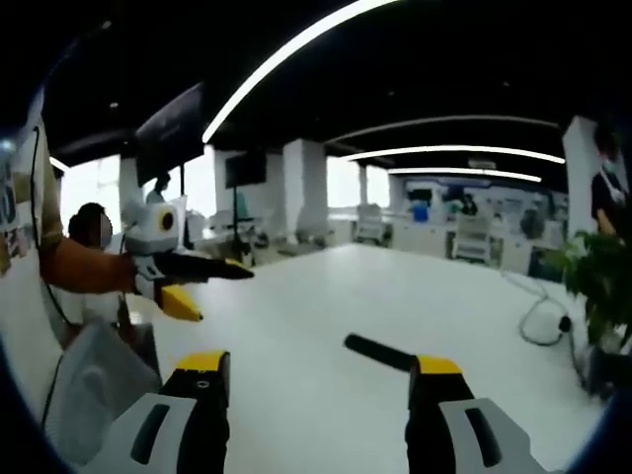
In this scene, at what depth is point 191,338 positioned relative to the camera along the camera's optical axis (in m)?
0.383

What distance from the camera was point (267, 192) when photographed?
168.46 inches

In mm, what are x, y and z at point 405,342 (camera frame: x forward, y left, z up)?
(378, -182, -184)

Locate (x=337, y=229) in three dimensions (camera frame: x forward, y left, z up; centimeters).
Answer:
(365.2, -35.0, 41.3)

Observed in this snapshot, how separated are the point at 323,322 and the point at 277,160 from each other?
180.07 inches

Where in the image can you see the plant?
[597,276]

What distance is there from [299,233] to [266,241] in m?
0.445

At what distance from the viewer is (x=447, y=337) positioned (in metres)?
0.369

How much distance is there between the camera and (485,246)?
197.0 cm

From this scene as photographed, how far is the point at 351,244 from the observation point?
1.347 metres

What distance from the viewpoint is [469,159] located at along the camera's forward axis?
3360 mm

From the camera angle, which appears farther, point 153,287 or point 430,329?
point 430,329

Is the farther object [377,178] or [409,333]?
[377,178]

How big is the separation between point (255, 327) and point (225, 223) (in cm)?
236.4

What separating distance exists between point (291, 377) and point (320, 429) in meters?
0.112

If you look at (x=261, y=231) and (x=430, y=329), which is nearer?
(x=430, y=329)

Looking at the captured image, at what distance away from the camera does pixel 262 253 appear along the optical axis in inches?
97.57

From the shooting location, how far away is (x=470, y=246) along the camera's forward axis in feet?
6.935

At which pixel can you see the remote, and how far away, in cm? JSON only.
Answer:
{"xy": [378, 353], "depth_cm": 34.8}
